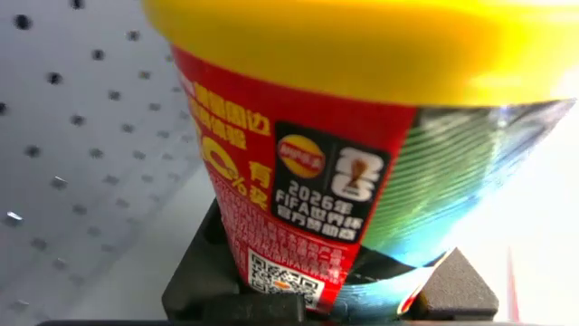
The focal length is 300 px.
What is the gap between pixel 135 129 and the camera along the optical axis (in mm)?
203

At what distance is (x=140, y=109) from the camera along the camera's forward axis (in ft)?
0.65

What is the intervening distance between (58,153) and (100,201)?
0.161ft

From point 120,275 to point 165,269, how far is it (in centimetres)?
3.1

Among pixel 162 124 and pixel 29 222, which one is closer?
pixel 29 222

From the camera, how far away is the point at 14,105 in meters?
0.13

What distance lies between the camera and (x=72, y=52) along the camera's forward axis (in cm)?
14.4

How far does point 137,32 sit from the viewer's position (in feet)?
0.56

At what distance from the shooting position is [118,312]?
198 millimetres

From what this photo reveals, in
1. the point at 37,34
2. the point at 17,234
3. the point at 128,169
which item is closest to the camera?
the point at 37,34

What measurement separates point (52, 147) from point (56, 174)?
0.055 feet

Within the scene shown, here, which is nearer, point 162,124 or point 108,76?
point 108,76

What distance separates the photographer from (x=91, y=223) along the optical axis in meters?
0.20

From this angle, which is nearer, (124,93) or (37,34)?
(37,34)

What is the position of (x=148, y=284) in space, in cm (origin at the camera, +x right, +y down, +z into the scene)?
(-10.0, 8.1, 21.0)

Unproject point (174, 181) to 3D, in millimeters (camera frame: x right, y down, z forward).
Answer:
(-102, 9, 262)

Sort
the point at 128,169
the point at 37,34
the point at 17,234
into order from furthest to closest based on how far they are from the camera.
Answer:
the point at 128,169 → the point at 17,234 → the point at 37,34

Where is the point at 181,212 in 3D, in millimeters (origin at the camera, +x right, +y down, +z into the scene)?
(-91, 35, 252)

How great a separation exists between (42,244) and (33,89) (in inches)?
3.73

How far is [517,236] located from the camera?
0.848 feet

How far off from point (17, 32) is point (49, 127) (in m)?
0.05

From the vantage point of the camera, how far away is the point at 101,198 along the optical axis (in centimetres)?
19.7

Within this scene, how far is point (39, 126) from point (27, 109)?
1.0 cm
